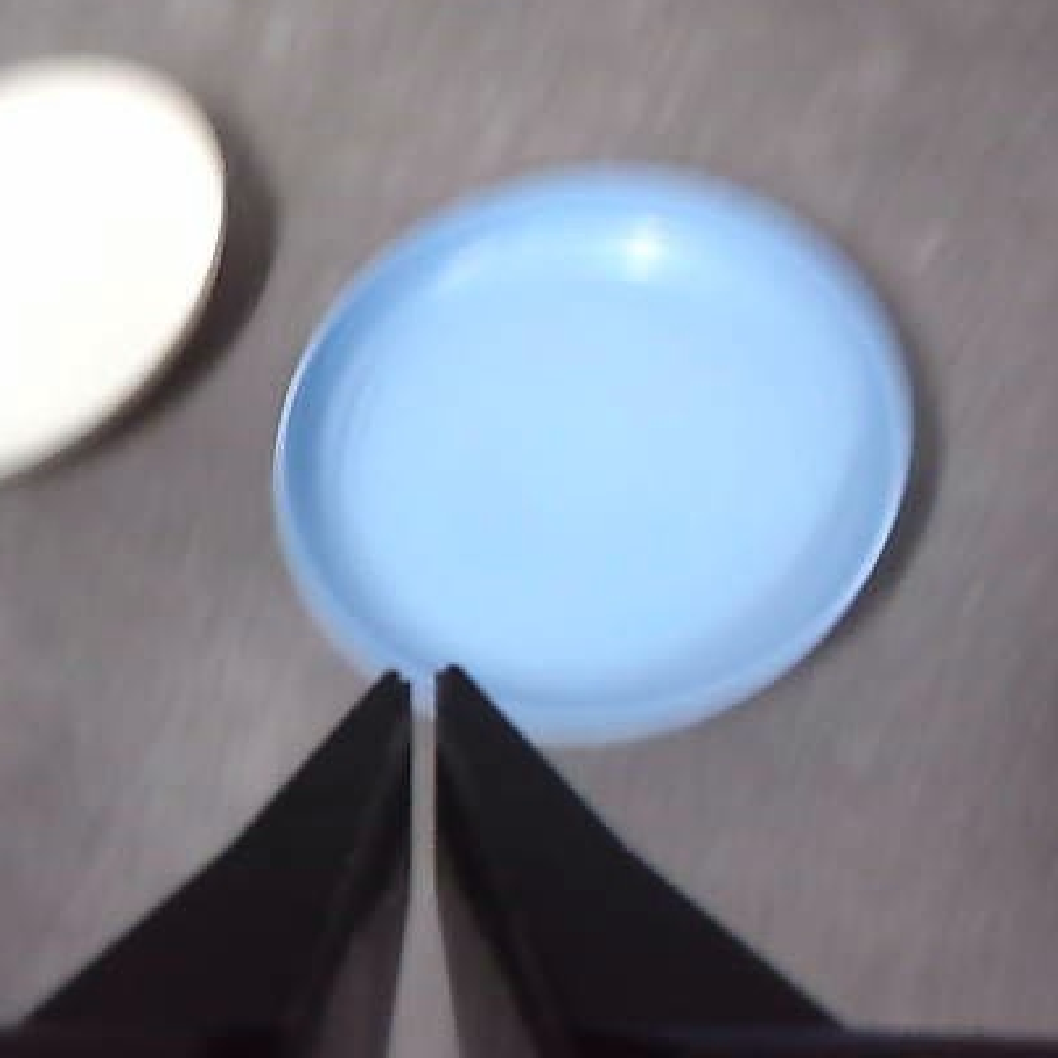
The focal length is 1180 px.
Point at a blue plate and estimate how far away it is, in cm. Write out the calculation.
Position in the image: (597, 442)
Edge pixels: (319, 330), (875, 564)
Apparent size = √((875 − 319)² + (564 − 330)²) = 603 px
Physical size ≈ 19.9 cm
Distance from the camera = focal length × physical size / apparent size = 1180 × 19.9 / 603 = 38.9 cm
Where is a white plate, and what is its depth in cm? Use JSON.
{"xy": [1, 269], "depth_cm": 50.2}
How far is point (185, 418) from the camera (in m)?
0.450
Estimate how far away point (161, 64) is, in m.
0.546
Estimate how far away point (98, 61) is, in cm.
55.7
